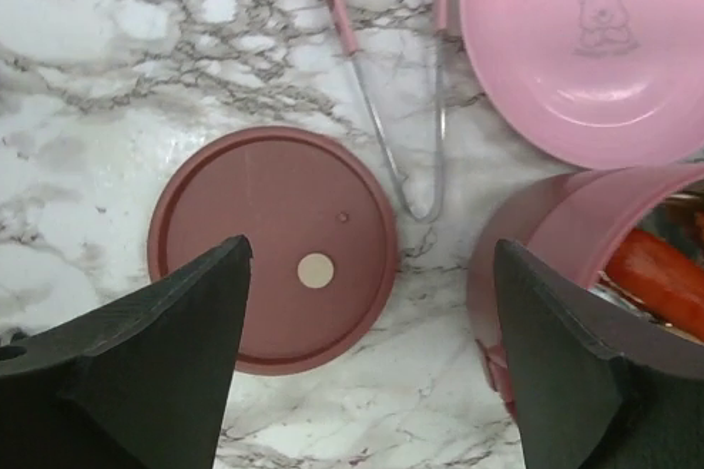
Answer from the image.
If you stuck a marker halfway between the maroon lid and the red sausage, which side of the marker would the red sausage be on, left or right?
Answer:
right
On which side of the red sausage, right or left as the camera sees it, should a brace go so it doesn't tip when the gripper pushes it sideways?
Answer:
right
